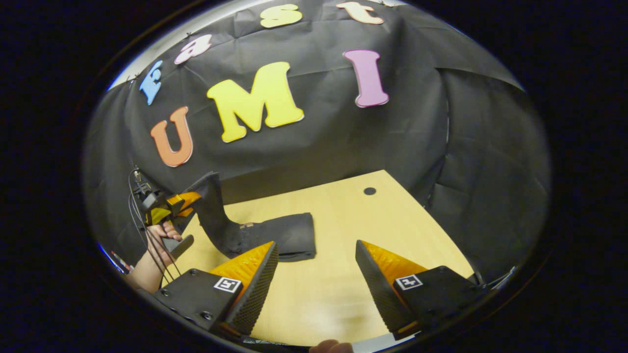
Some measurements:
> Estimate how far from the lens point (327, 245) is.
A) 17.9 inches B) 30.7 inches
A
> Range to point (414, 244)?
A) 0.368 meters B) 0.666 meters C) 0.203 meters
A
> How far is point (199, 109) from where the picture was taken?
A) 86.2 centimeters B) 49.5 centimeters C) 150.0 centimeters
B
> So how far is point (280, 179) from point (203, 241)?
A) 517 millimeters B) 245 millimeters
A
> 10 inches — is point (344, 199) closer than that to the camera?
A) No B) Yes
A
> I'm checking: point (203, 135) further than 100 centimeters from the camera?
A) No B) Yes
A
